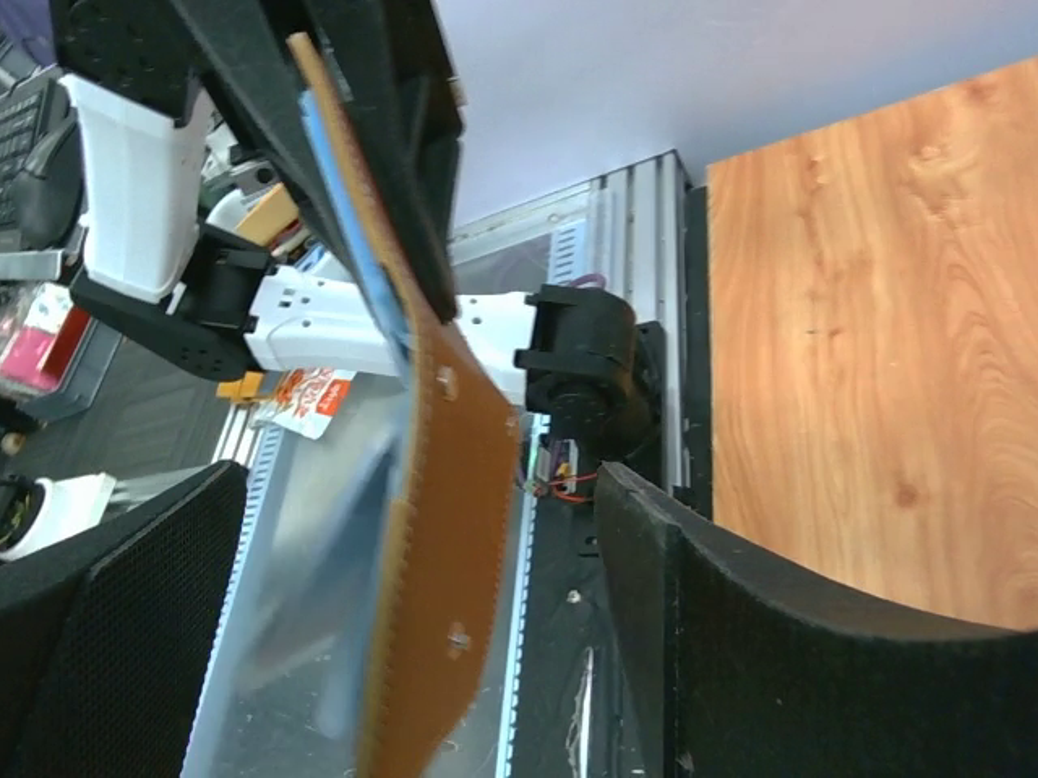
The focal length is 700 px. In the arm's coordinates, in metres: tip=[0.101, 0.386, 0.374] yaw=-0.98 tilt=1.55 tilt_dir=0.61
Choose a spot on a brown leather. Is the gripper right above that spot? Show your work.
Brown leather: pixel (446, 514)
Where the gripper would land: (768, 762)
Gap right in the image ≈ 0.013 m, after correcting for the viewing angle (in raw pixels, the point is left of the landing spot)
Gap up in the image ≈ -0.017 m, after correcting for the viewing angle (in raw pixels, the point is above the landing spot)
Image right, in the arm's axes = (cos(yaw), sin(yaw)) = (cos(-0.98), sin(-0.98)) = (0.557, -0.830)
Image up, in the arm's axes = (-sin(yaw), cos(yaw)) = (0.830, 0.557)
Move = gap right × image right + gap up × image up = 0.013 × (0.557, -0.830) + (-0.017) × (0.830, 0.557) = (-0.007, -0.020) m
Target = tip + move = (0.101, 0.386) + (-0.007, -0.020) = (0.094, 0.366) m
Length of the move = √((-0.007)² + (-0.020)²) = 0.021 m
Lined up (within 0.02 m)? 0.021 ≥ 0.02, so no
